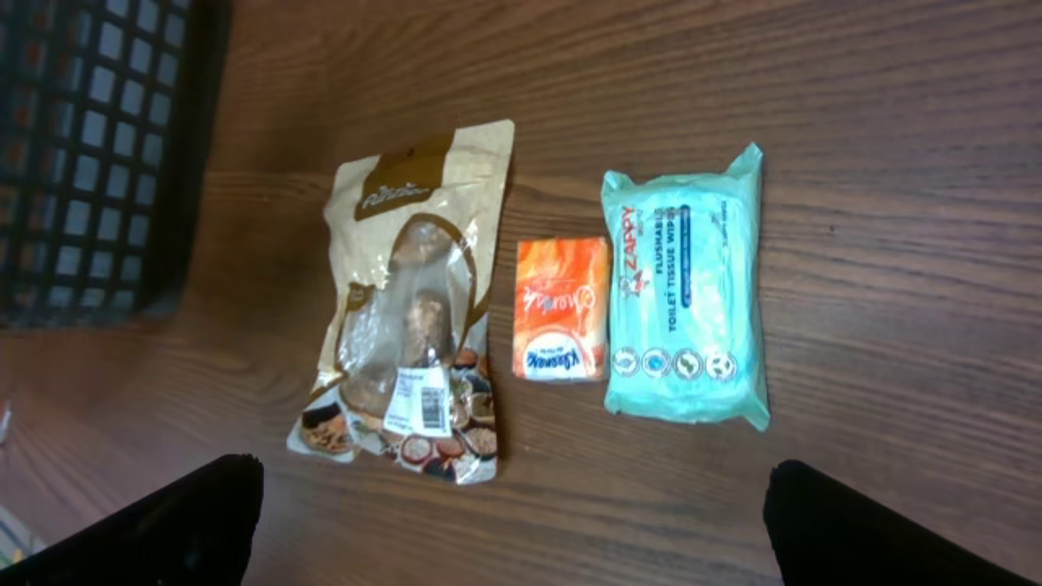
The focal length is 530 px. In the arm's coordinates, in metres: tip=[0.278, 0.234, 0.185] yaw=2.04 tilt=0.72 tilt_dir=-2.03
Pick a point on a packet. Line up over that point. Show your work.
Packet: pixel (689, 380)
Spot straight below the gripper: (692, 406)
Error right in the image ~ 0.000 m
Error up in the image ~ 0.013 m
Image right, in the arm's axes = (cos(yaw), sin(yaw)) = (cos(2.04), sin(2.04)) = (-0.452, 0.892)
Image up, in the arm's axes = (-sin(yaw), cos(yaw)) = (-0.892, -0.452)
Move = error right * image right + error up * image up = 0.000 * (-0.452, 0.892) + 0.013 * (-0.892, -0.452) = (-0.012, -0.006) m
Goal = tip + move = (0.278, 0.234) + (-0.012, -0.006) = (0.266, 0.228) m
Distance to move = sqrt((-0.012)**2 + (-0.006)**2) = 0.013 m
Lined up to begin with (within 0.02 m)? 0.013 < 0.02, so yes
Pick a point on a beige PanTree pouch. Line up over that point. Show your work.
Beige PanTree pouch: pixel (399, 404)
Spot straight below the gripper: (692, 406)
Error right in the image ~ -0.170 m
Error up in the image ~ -0.006 m
Image right, in the arm's axes = (cos(yaw), sin(yaw)) = (cos(2.04), sin(2.04)) = (-0.452, 0.892)
Image up, in the arm's axes = (-sin(yaw), cos(yaw)) = (-0.892, -0.452)
Move = error right * image right + error up * image up = -0.170 * (-0.452, 0.892) + (-0.006) * (-0.892, -0.452) = (0.082, -0.149) m
Goal = tip + move = (0.278, 0.234) + (0.082, -0.149) = (0.360, 0.085) m
Distance to move = sqrt(0.082**2 + (-0.149)**2) = 0.170 m
Lined up to begin with (within 0.02 m)? 0.170 >= 0.02, so no
